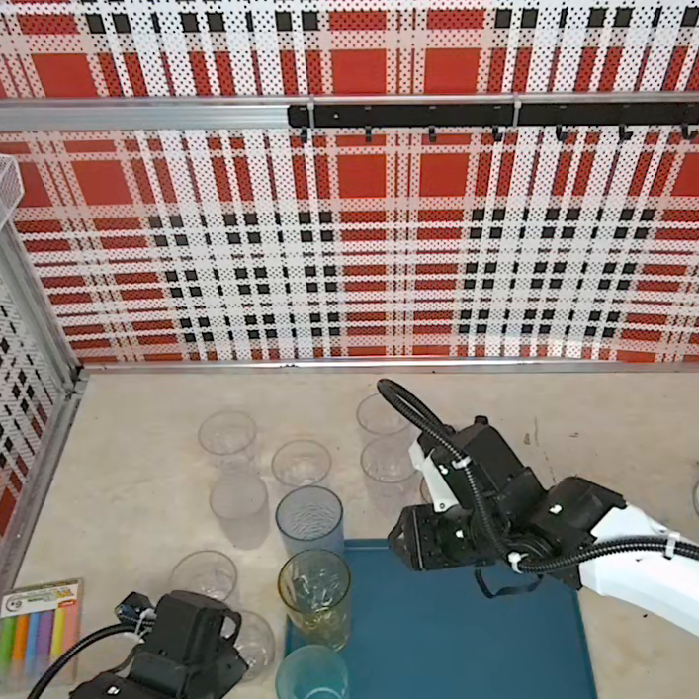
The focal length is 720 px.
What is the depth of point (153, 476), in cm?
109.3
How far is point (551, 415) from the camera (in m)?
1.166
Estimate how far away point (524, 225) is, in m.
1.084
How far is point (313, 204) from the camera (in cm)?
104.8
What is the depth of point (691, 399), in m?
1.192
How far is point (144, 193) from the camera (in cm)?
102.5
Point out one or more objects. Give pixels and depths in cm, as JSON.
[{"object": "clear cup", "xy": [299, 463], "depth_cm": 108.1}, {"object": "blue textured plastic cup", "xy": [308, 516], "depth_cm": 94.2}, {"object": "clear cup middle row", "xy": [301, 463], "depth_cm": 108.2}, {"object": "black hook rail", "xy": [497, 117], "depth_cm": 89.6}]
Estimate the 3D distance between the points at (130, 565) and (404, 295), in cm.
59.2
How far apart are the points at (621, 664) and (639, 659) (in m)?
0.023
